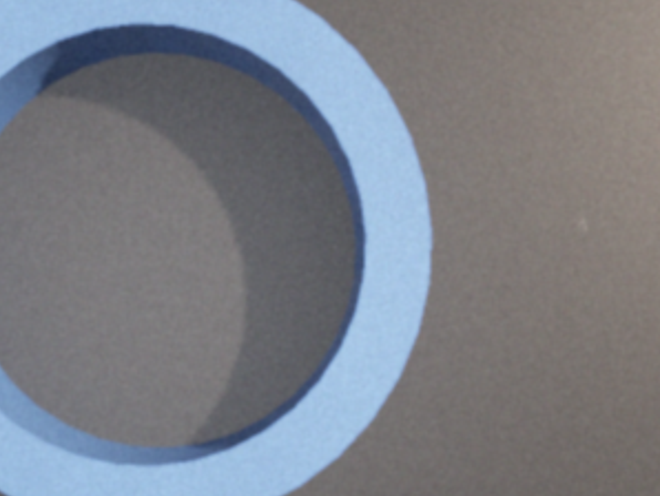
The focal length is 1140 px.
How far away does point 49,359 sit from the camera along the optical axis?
216 millimetres

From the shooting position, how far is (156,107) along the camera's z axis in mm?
219

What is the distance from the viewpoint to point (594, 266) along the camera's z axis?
222 mm

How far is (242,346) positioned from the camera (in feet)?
0.714

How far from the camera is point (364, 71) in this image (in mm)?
197

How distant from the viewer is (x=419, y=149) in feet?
0.725

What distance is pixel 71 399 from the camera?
21.5 cm

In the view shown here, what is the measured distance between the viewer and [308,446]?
0.635 feet

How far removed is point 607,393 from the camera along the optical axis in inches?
8.70
